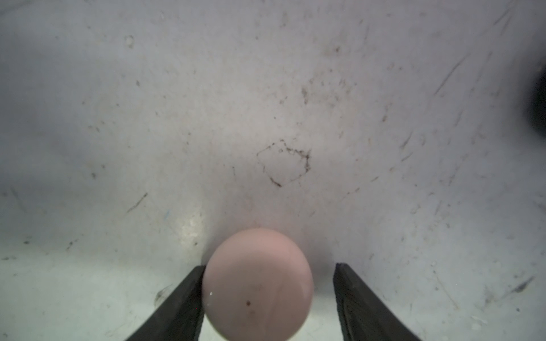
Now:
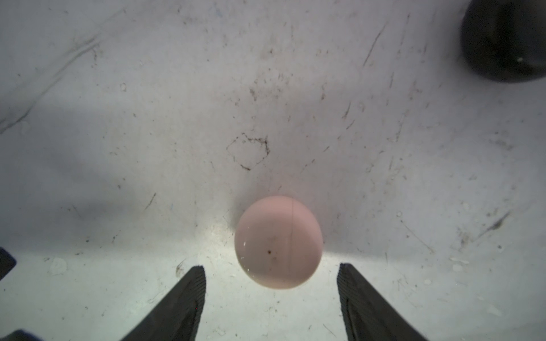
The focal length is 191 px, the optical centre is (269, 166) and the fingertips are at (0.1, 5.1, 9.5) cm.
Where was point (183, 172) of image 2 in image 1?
[193, 173]
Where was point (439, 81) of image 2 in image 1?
[502, 131]
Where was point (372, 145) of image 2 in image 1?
[423, 185]
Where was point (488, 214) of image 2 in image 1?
[516, 276]
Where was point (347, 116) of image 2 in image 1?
[405, 147]
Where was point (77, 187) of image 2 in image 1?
[26, 164]
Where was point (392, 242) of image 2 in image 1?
[420, 293]
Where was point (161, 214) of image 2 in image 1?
[150, 222]
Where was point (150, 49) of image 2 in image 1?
[180, 1]
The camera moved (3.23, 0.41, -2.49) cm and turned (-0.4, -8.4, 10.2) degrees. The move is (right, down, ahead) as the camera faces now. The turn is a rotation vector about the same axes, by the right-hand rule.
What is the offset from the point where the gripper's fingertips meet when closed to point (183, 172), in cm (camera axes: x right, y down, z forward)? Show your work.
Same point in image 1: (193, 173)
Lens distortion: small
Corrected for the turn = (193, 173) rotated by (0.4, 8.4, -10.2) degrees = (226, 182)
Disparity in x = 226 − 183 = 43 px
Pixels from centre = 226 − 269 = -43 px
Depth = (focal length × move right − pixels from centre × move ahead) ÷ disparity = (191 × 3.23 − (-43) × (-2.49)) ÷ 43 = (616.93 − 107.07) ÷ 43 = 509.86 ÷ 43 = 11.9 cm
Right of the camera = (x − centre x) × depth ÷ focal length = (183 − 269) × 11.9 ÷ 191 = -5.4 cm
Down from the camera = (y − centre y) × depth ÷ focal length = (172 − 166) × 11.9 ÷ 191 = 0.4 cm
From the fingertips = (right, down, depth) − fingertips = (-5.4, 0.4, 11.9) − (0.1, 5.1, 9.5) = (-5.5, -4.7, 2.4) cm
Between the fingers? no
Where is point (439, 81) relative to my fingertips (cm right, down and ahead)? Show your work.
Same point in image 1: (502, 131)
Lens distortion: small
Corrected for the turn = (502, 131) rotated by (0.4, 8.4, -10.2) degrees = (575, 68)
Disparity in x = 575 − 439 = 136 px
Pixels from centre = 575 − 269 = 306 px
Depth = (focal length × move right − pixels from centre × move ahead) ÷ disparity = (191 × 3.23 − 306 × (-2.49)) ÷ 136 = (616.93 − (-761.94)) ÷ 136 = 1378.87 ÷ 136 = 10.1 cm
Right of the camera ≈ 9.0 cm
Down from the camera ≈ -4.2 cm
From the fingertips = (right, down, depth) − fingertips = (9.0, -4.2, 10.1) − (0.1, 5.1, 9.5) = (8.9, -9.3, 0.6) cm
Between the fingers? no
